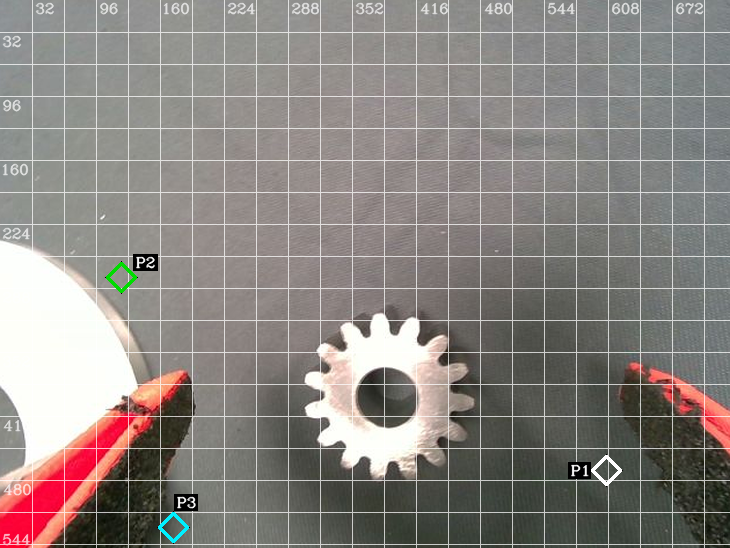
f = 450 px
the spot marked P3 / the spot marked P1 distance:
0.14 metres
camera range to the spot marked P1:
0.12 metres
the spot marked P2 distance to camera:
0.15 metres
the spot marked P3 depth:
0.15 metres
